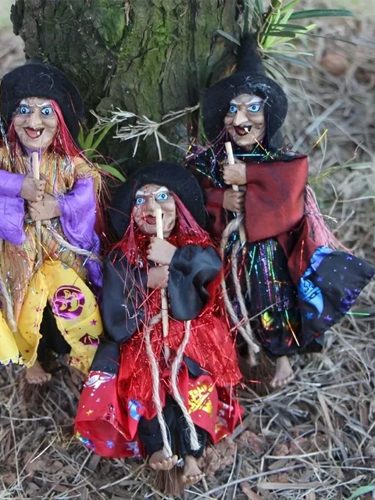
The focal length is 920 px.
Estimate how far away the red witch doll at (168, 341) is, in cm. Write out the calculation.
Edges: (196, 179), (150, 465)
Physical size ~ 22.4 cm
Size in the image = sqrt((196 - 150)**2 + (465 - 179)**2) = 290 px
Depth = focal length * physical size / size in the image = 920 * 22.4 / 290 = 71.1 cm
